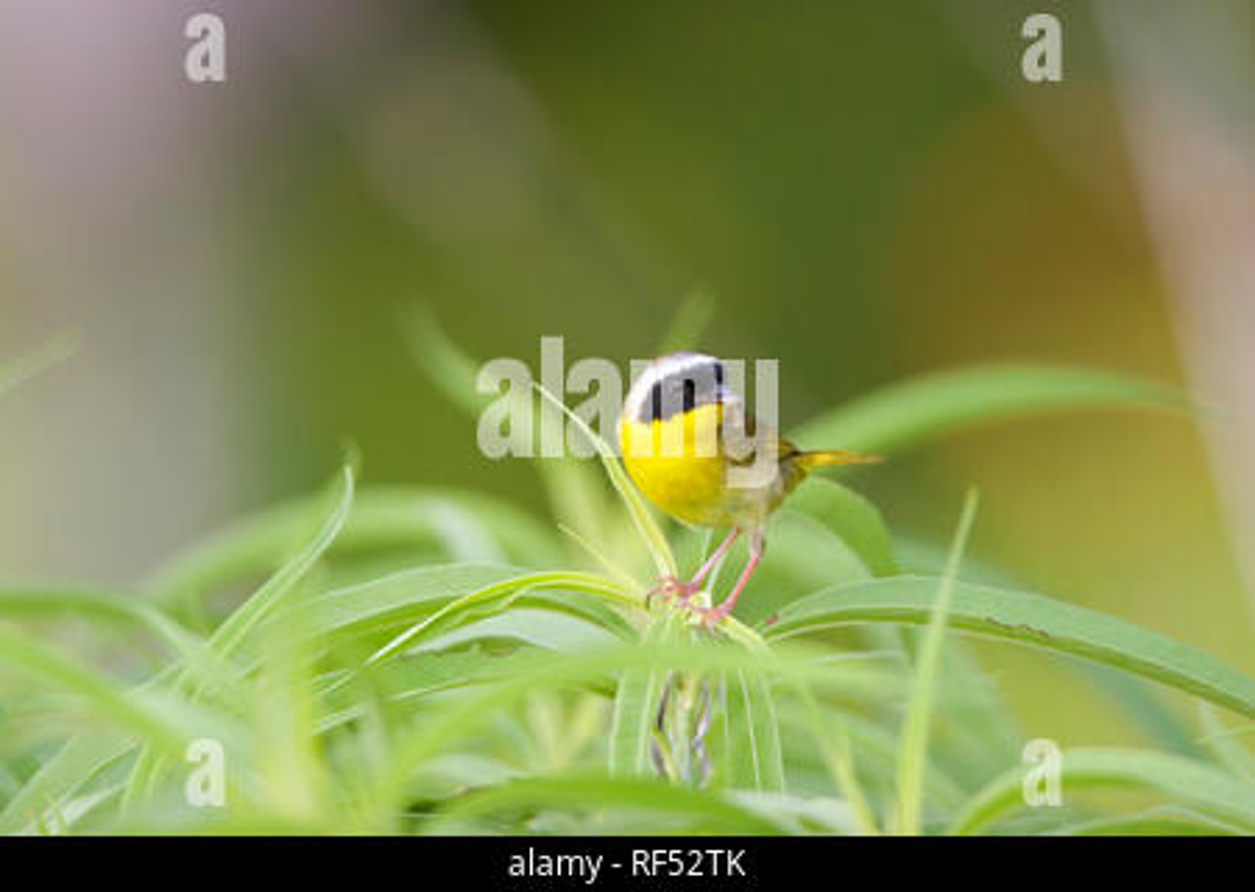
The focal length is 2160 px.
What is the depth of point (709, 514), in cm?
62.2
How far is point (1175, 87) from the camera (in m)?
0.919
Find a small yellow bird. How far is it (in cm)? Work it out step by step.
Pixel: (709, 461)
Edges: (653, 360), (762, 550)
Size in pixels = sqrt((762 - 653)^2 + (550 - 360)^2) = 219 px
Real size ≈ 6.3 cm
Depth = focal length * real size / size in pixels = 2160 * 6.3 / 219 = 62.1 cm
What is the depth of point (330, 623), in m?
0.488
